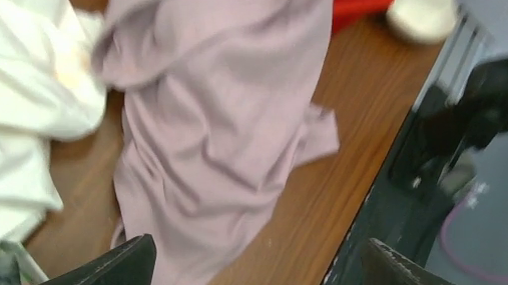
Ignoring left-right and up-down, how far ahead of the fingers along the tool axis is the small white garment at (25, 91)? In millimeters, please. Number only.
147
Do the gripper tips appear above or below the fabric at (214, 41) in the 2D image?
Below
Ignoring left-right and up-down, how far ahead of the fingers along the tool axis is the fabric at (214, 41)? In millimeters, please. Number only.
199
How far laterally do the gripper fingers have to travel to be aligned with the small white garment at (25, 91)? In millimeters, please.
left by 167
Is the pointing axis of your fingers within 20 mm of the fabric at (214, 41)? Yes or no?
No
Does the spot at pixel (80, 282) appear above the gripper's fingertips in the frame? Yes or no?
No
